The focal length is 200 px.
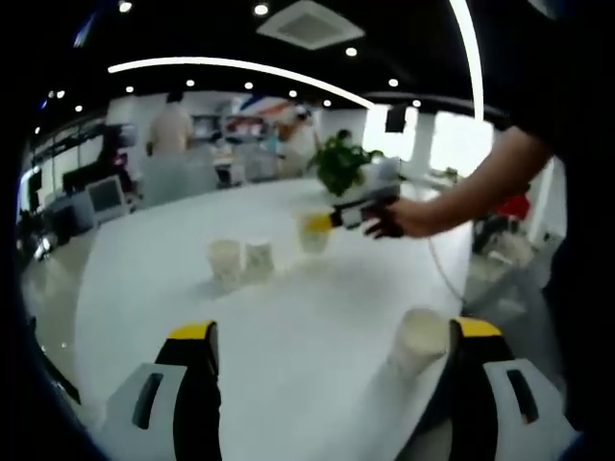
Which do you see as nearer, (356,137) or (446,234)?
(446,234)

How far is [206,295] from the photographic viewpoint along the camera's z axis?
13.12 inches

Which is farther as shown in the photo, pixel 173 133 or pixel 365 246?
pixel 173 133

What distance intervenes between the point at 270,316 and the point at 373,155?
74.4 centimetres

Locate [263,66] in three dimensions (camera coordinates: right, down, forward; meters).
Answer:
(-1.171, -3.068, 2.617)

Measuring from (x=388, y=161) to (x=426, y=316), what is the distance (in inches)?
10.09

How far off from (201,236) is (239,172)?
2060mm

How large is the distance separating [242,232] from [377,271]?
1.337ft

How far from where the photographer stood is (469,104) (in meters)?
2.94

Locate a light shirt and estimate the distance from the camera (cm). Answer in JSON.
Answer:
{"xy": [171, 128], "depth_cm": 151.2}

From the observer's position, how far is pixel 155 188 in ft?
2.40

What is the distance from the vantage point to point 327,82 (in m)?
3.93

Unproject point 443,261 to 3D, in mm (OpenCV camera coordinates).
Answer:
(341, 76, 537)

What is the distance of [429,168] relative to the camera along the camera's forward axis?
4560 millimetres

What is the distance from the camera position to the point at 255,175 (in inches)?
94.98

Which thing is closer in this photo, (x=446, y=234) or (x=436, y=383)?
(x=436, y=383)

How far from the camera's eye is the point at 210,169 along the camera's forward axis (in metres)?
0.98

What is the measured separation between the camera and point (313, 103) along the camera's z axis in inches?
209.83
